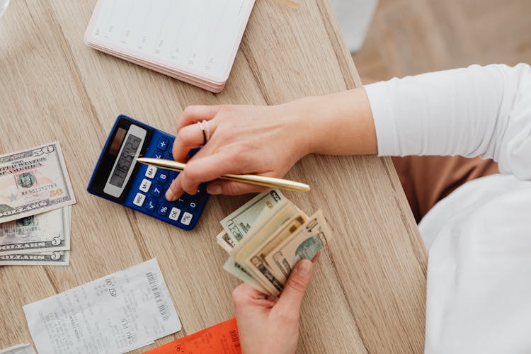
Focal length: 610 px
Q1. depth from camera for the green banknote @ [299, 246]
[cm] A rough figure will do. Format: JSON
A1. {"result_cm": 54}

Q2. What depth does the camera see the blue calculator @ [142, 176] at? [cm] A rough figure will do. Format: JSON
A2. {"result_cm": 59}

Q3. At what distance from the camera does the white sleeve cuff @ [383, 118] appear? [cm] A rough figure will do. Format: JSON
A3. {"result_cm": 58}

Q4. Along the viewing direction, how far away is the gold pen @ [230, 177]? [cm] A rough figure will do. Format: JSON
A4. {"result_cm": 57}

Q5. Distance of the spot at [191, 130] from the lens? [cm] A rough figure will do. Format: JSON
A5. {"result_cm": 56}

